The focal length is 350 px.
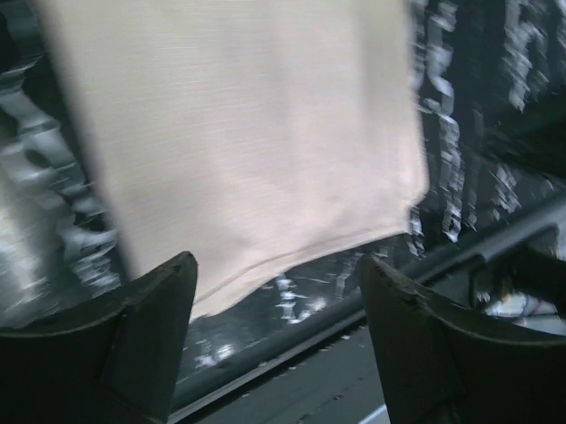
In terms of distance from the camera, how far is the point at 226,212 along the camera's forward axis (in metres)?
0.246

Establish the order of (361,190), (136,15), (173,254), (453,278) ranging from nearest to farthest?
1. (136,15)
2. (173,254)
3. (361,190)
4. (453,278)

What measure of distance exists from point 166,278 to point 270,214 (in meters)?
0.161

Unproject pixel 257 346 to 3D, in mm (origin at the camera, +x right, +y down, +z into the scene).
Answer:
(-21, 116, 297)

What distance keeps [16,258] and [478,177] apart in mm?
432

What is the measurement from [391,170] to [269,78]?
14.3 cm

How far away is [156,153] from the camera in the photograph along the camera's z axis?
0.221 meters

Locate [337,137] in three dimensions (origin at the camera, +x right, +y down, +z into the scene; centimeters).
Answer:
(4.4, -6.0, 28.3)

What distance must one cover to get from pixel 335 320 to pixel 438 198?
169 mm

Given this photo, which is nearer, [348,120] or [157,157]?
[157,157]

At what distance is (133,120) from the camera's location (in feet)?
0.692

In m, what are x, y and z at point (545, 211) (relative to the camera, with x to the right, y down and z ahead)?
(0.380, -0.001, 0.496)

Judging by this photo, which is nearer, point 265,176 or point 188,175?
point 188,175

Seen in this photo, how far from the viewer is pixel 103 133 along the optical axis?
20.5 cm

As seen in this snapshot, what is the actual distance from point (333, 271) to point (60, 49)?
256mm

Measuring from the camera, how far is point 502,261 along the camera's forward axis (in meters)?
0.448

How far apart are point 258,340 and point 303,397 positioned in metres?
0.089

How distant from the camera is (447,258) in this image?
40.9cm

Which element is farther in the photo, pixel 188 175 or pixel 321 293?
pixel 321 293

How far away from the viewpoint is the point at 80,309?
3.26 inches

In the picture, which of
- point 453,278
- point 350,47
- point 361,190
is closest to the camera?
point 350,47

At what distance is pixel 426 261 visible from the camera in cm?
38.8

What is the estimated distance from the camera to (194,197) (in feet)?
0.771
